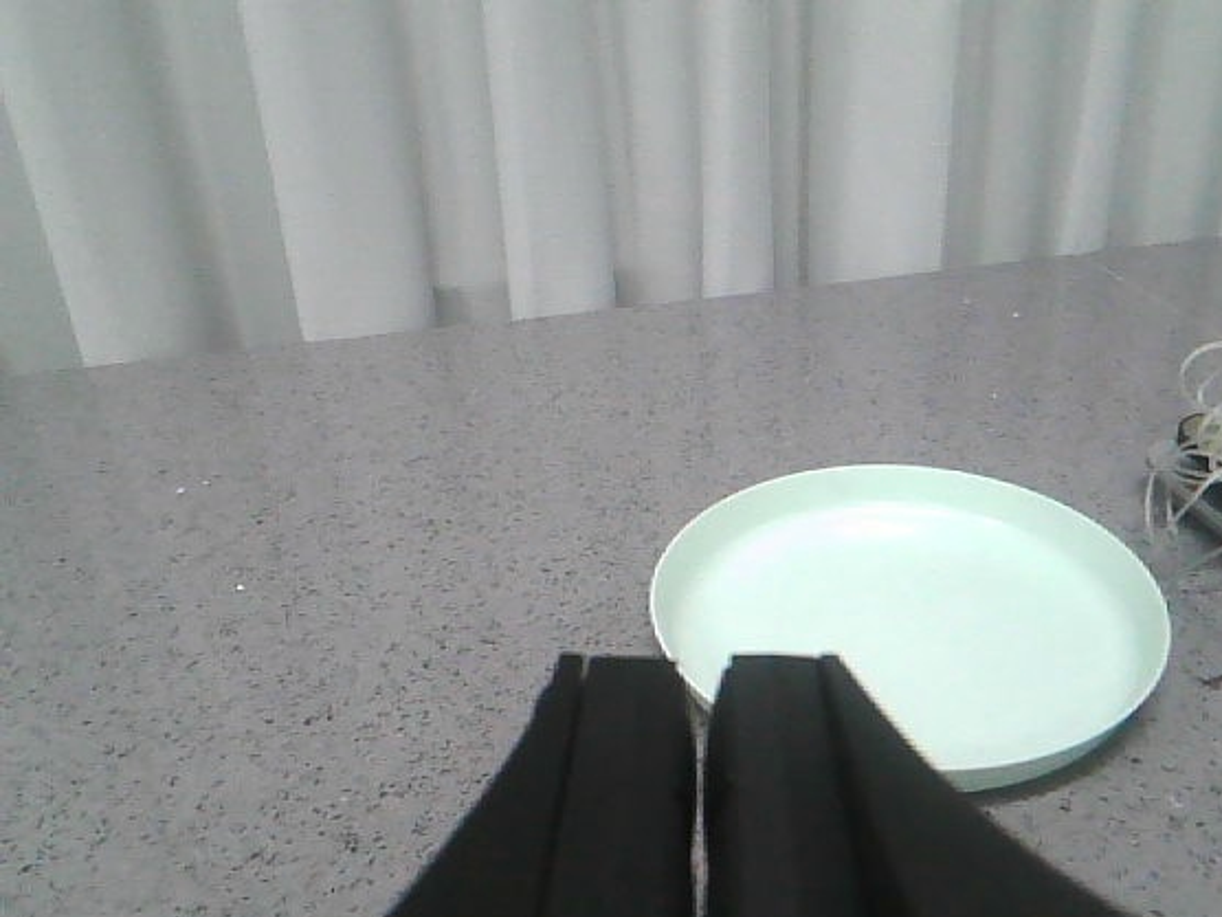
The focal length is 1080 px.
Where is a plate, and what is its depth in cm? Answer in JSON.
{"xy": [998, 625], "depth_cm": 40.2}
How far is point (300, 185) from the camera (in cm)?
65.0
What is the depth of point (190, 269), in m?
0.69
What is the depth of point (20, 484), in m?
0.54
